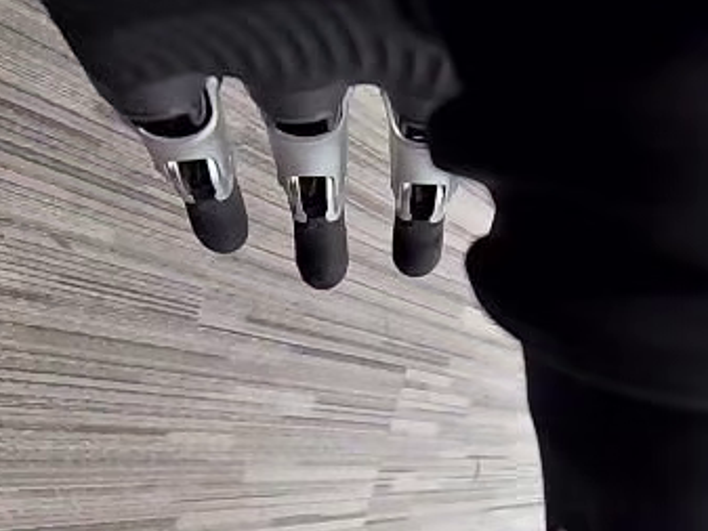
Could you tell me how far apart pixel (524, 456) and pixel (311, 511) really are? 73.1 centimetres
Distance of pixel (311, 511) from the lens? 98.2 centimetres
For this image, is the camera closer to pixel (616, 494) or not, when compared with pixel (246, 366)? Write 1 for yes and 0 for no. 1
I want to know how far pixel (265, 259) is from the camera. 84.3 centimetres
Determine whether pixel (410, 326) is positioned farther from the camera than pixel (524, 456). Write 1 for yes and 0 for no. 0
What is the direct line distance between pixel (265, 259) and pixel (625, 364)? 79.8 centimetres
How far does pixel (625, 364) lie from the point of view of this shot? 5.8 centimetres
